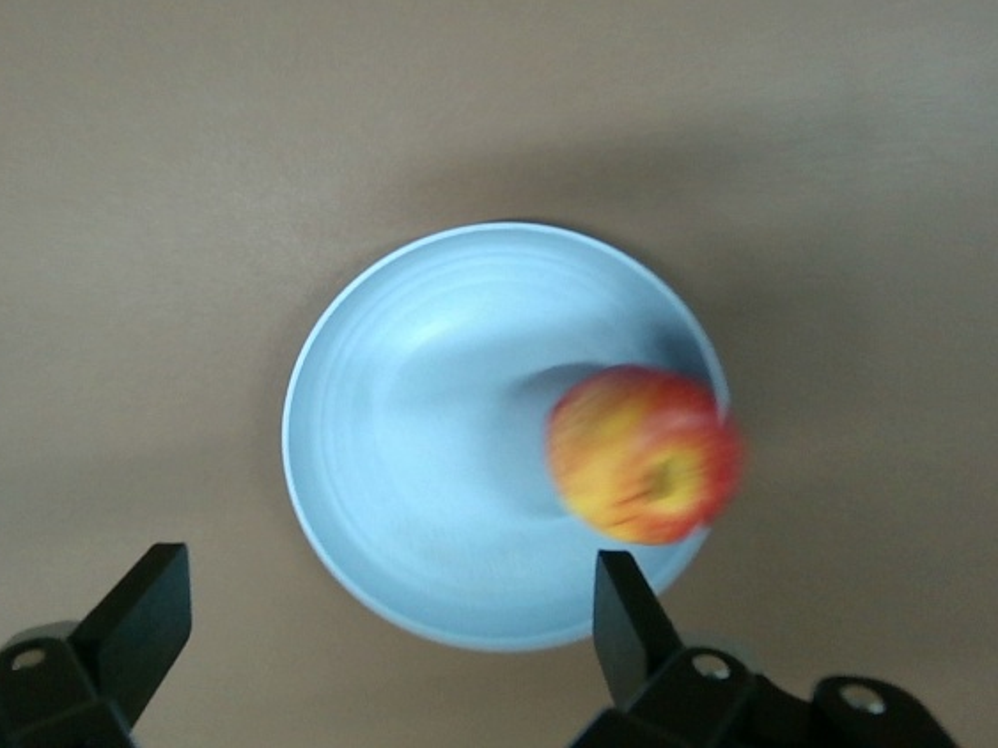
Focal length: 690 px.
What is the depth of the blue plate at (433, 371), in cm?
32.3
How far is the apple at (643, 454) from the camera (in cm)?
27.1
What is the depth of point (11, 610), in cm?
36.3
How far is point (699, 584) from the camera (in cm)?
34.4
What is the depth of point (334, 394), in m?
0.321
